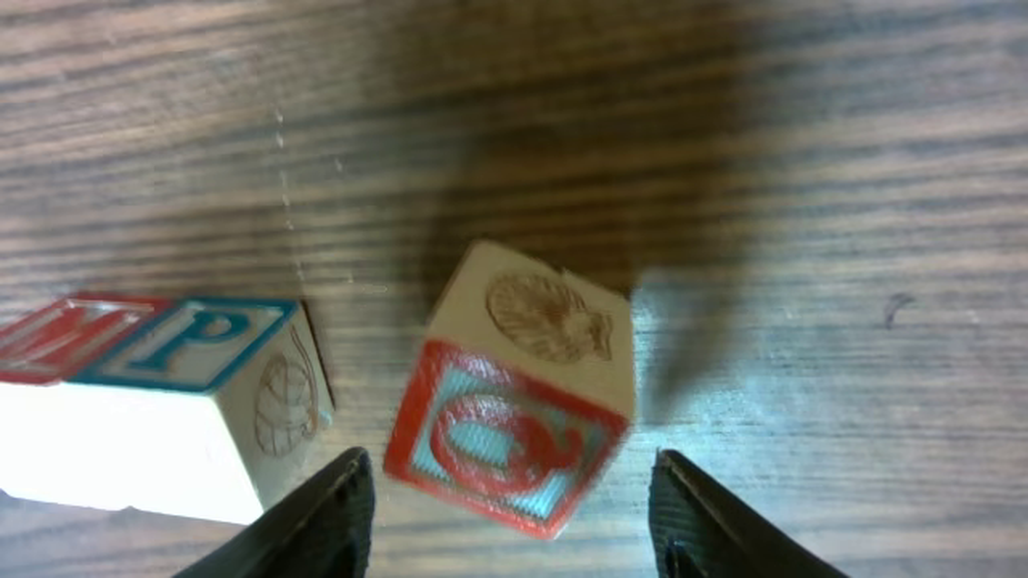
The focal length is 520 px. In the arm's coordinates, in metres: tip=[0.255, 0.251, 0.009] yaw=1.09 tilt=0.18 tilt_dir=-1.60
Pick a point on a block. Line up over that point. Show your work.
Block: pixel (516, 411)
Going straight down, the gripper lands at: (522, 413)
Gap right in the picture ≈ 0.003 m
Gap up in the picture ≈ 0.026 m
Picture right, in the arm's axes = (cos(yaw), sin(yaw)) = (cos(1.09), sin(1.09)) = (0.462, 0.887)
Picture up, in the arm's axes = (-sin(yaw), cos(yaw)) = (-0.887, 0.462)
Move = gap right × picture right + gap up × picture up = 0.003 × (0.462, 0.887) + 0.026 × (-0.887, 0.462) = (-0.022, 0.015) m
Goal = tip + move = (0.255, 0.251) + (-0.022, 0.015) = (0.233, 0.266) m
Distance to move = √((-0.022)² + 0.015²) = 0.027 m
Lined up before the move (within 0.02 m)? 0.027 ≥ 0.02, so no
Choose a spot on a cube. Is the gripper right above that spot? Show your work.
Cube: pixel (166, 402)
Going straight down, the gripper lands at: (522, 413)
Gap right in the picture ≈ -0.054 m
Gap up in the picture ≈ 0.020 m
Picture right, in the arm's axes = (cos(yaw), sin(yaw)) = (cos(1.09), sin(1.09)) = (0.462, 0.887)
Picture up, in the arm's axes = (-sin(yaw), cos(yaw)) = (-0.887, 0.462)
Move = gap right × picture right + gap up × picture up = -0.054 × (0.462, 0.887) + 0.020 × (-0.887, 0.462) = (-0.043, -0.039) m
Goal = tip + move = (0.255, 0.251) + (-0.043, -0.039) = (0.212, 0.212) m
Distance to move = √((-0.043)² + (-0.039)²) = 0.058 m
Lined up (within 0.02 m)? 0.058 ≥ 0.02, so no
